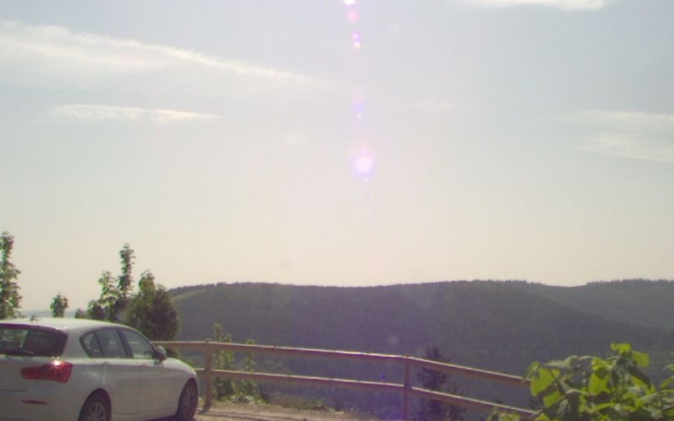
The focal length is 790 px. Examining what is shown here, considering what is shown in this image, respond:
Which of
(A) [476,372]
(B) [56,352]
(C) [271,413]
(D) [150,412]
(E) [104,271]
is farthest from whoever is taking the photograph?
(E) [104,271]

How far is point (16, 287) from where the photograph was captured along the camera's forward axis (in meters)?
23.2

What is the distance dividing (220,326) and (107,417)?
12374mm

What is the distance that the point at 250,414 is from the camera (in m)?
12.6

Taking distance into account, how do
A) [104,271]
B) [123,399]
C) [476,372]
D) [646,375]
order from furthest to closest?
1. [104,271]
2. [476,372]
3. [123,399]
4. [646,375]

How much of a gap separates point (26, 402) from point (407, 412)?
5.90 m

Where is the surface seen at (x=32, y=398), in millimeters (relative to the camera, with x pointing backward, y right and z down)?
(-8472, -3236, 1937)

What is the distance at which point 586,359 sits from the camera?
6.88 m

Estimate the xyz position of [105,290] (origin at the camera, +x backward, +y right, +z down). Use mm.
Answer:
(-20320, -5883, 1976)

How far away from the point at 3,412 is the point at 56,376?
2.03 ft

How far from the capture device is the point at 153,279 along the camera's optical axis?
22.1 m

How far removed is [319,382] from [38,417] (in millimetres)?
5111

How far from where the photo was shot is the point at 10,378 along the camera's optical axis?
8.61 metres

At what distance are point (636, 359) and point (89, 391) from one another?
5.85 m

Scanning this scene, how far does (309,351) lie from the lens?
12783 millimetres

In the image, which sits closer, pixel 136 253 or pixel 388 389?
pixel 388 389

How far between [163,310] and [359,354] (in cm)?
942

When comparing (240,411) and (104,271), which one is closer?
(240,411)

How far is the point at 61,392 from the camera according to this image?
28.3 ft

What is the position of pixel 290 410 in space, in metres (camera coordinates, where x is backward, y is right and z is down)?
(-12.88, -0.76, 3.17)

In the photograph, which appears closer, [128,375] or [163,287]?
[128,375]

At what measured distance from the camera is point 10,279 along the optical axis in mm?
23318

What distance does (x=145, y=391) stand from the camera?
10329 mm
